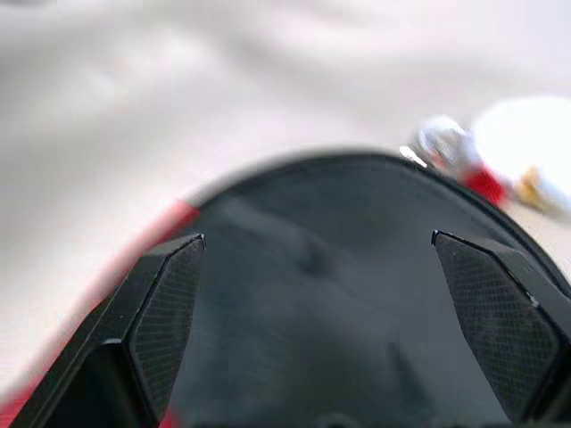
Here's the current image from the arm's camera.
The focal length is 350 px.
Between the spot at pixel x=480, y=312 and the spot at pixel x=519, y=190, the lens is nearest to the spot at pixel x=480, y=312.
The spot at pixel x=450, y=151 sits 20.4cm from the camera.
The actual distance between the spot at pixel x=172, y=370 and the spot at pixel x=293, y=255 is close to 9.4cm.
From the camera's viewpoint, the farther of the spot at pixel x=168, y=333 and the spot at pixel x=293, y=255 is the spot at pixel x=293, y=255.
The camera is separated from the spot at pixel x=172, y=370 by 7.6cm.
